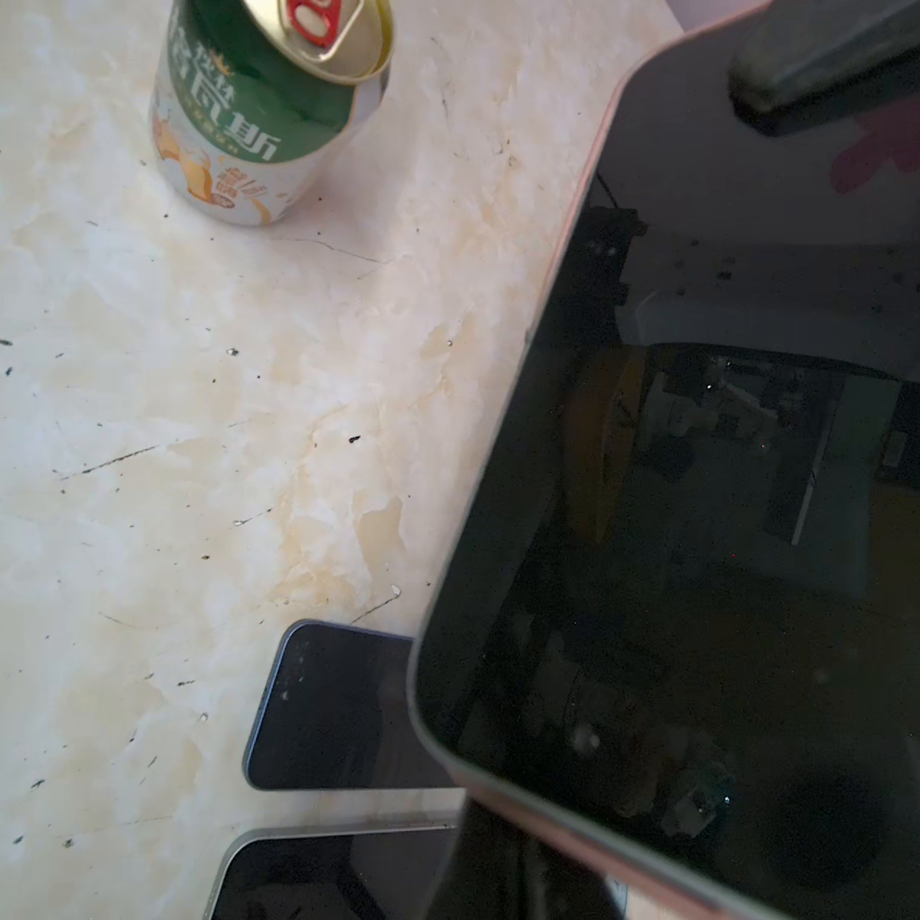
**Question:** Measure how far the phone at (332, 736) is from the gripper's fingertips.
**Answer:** About 20.9 cm.

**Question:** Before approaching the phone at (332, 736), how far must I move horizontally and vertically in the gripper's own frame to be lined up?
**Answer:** 9.6 cm to the left / 15.1 cm down.

